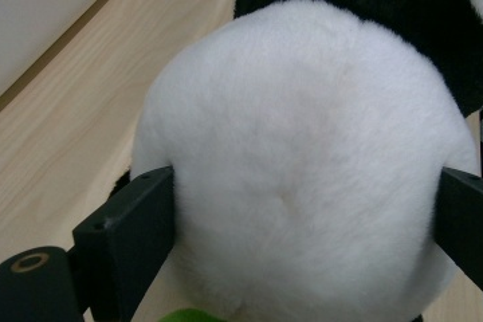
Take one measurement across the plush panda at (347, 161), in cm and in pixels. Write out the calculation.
Actual size ≈ 10.6 cm
Endpoints: (133, 161), (476, 161)
Apparent size = 476 - 133 = 343 px
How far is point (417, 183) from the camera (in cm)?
7.5
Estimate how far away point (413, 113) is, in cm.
7.5
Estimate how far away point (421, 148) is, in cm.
7.6
